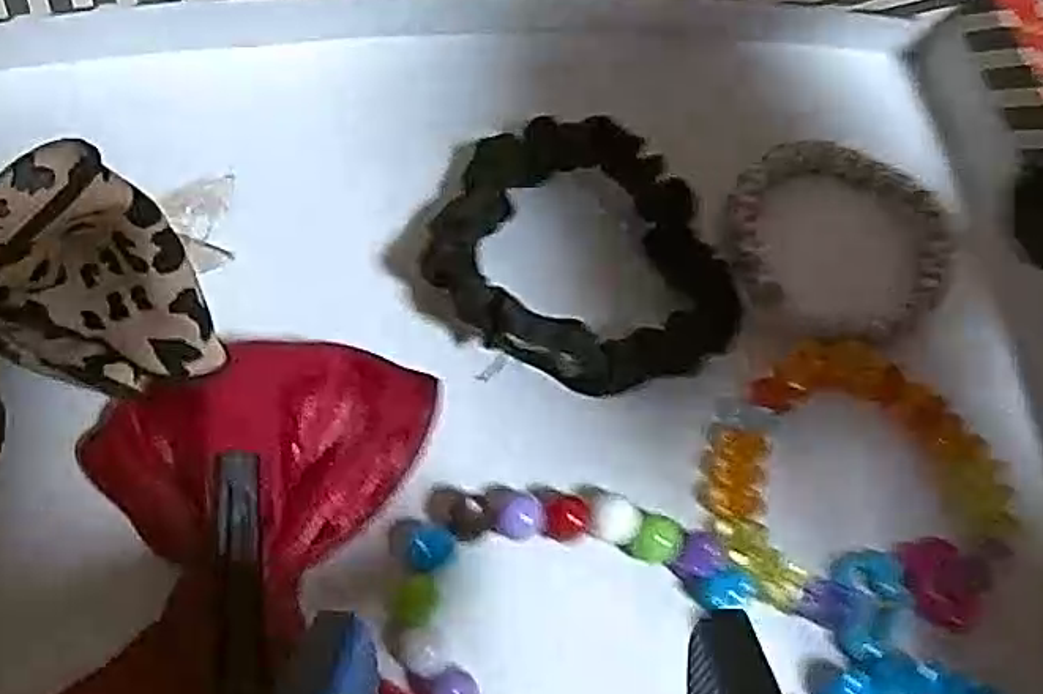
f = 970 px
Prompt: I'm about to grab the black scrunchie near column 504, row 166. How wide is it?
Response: Roughly 6.6 centimeters.

